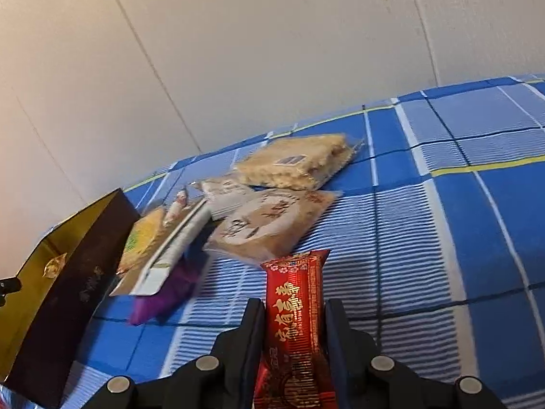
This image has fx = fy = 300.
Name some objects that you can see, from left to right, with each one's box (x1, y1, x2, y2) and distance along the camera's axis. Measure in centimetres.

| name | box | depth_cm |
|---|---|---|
| round pastry in wrapper | [43, 253, 67, 279] | 35.6 |
| purple snack packet | [127, 257, 199, 326] | 19.7 |
| beige snack package | [193, 175, 255, 220] | 26.5 |
| beige snack package | [204, 189, 341, 265] | 19.2 |
| beige snack package | [234, 134, 358, 190] | 23.1 |

